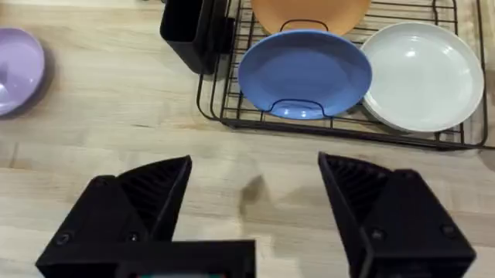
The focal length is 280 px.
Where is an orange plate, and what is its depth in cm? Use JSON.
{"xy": [310, 11], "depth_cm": 45.0}
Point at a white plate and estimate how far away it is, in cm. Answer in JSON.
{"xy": [422, 73], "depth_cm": 43.7}
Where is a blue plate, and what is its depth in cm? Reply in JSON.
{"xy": [304, 73], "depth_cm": 39.1}
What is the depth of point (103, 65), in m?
0.514
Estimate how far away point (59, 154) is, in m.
0.476
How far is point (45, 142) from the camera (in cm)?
48.3
